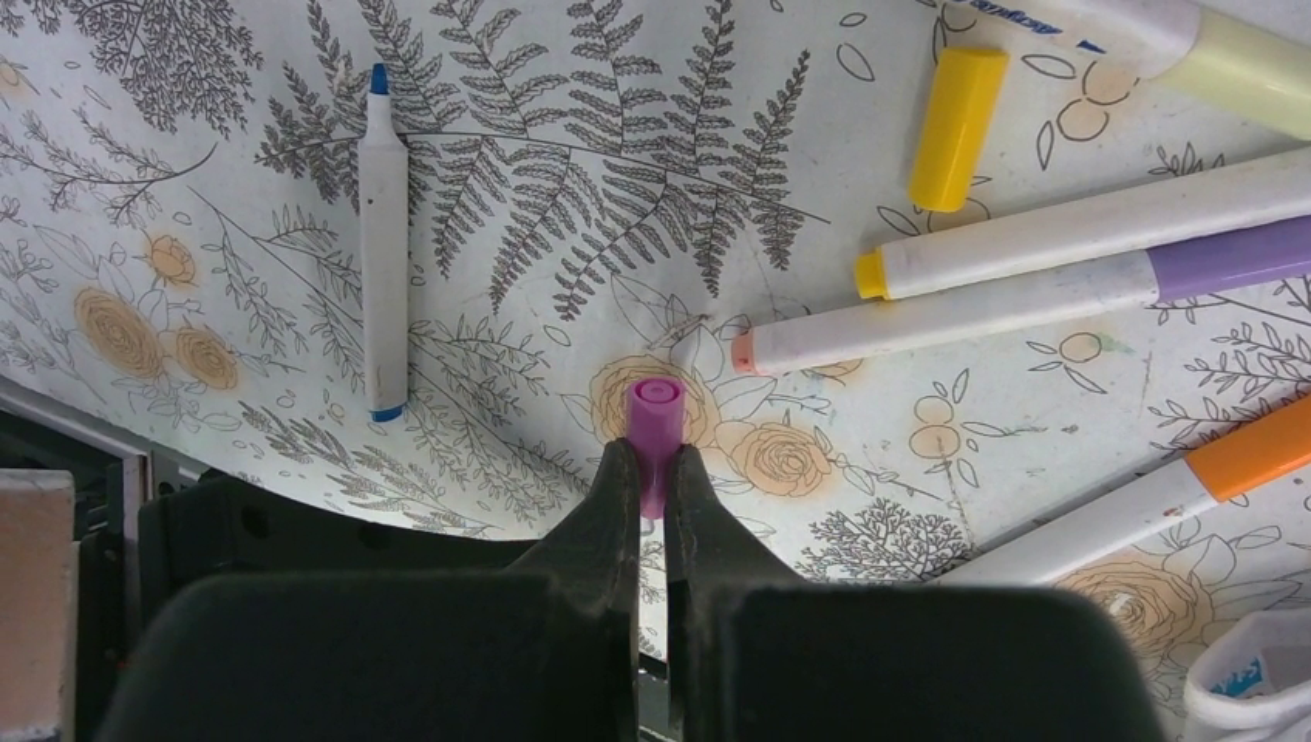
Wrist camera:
1. Jaw opening for the yellow cap at pixel 971,68? Measure in inches.
0.5 inches, roughly.
2. Depth of the orange cap at pixel 1263,449 from the viewer? Measure in inches.
That's 5.8 inches.
3. Estimate the distance that separates the purple cap at pixel 1240,258 and the yellow cap at pixel 971,68. Measure in inches.
Roughly 2.5 inches.
4. Let me know the depth of the pen at pixel 384,155. Measure in inches.
Maybe 6.8 inches.
